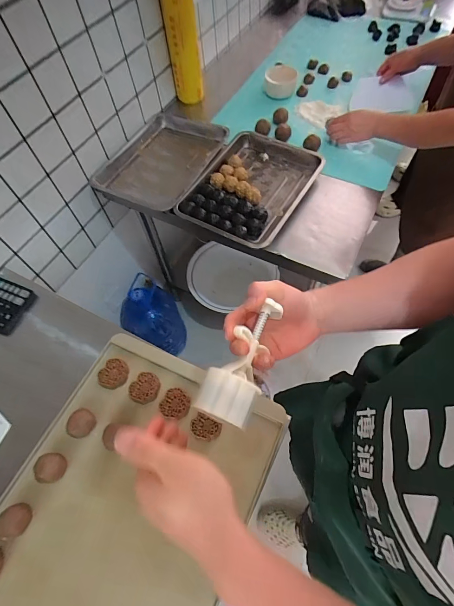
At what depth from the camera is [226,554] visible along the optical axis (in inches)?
9.57

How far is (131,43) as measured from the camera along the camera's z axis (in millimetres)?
886

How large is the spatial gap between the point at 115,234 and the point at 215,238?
0.443m

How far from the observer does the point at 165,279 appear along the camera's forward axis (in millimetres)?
1409

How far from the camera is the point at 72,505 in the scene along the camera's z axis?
54.8 centimetres

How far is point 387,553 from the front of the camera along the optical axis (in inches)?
11.52

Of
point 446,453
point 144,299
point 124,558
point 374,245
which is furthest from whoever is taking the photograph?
point 374,245

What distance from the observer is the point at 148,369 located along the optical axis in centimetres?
65.1

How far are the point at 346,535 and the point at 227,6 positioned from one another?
1175 millimetres

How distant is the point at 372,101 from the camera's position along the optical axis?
37.02 inches

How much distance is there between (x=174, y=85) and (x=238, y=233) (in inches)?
24.37

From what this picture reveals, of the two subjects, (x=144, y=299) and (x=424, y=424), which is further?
(x=144, y=299)

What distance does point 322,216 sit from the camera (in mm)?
803

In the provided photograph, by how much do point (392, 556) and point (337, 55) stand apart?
1.190 m

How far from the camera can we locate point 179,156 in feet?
3.148

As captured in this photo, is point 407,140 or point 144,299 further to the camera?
point 144,299

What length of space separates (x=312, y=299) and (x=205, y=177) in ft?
1.862

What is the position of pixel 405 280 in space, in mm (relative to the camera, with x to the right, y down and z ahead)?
(216, -27, 385)

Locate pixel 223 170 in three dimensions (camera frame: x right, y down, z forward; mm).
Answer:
(-9, -360, 863)

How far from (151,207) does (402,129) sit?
633 mm

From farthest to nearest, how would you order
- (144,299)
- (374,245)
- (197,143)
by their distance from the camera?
(374,245) → (144,299) → (197,143)

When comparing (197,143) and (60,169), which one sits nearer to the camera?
(60,169)

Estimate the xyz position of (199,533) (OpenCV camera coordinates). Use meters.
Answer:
(-0.022, 0.182, 0.252)
